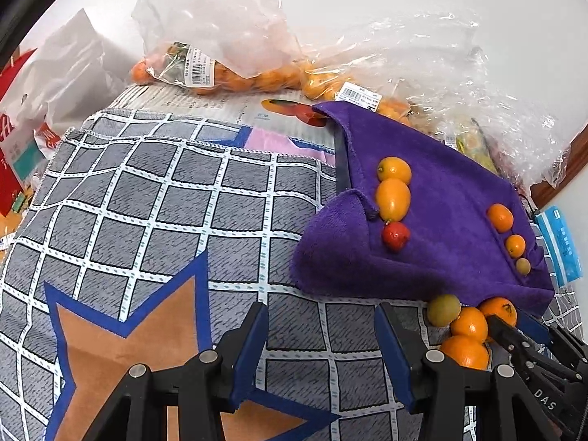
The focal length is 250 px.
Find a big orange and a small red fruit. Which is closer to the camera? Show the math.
Big orange: pixel (467, 352), depth ≈ 14.6 cm
Small red fruit: pixel (394, 232), depth ≈ 18.7 cm
Comparison: 14.6 < 18.7
Closer to the camera: big orange
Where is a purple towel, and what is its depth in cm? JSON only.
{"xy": [453, 252], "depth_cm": 23.1}
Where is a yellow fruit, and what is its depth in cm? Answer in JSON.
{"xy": [392, 195], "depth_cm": 20.1}
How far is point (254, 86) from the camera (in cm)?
26.8
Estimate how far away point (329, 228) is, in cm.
15.0
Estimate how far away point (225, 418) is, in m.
0.103
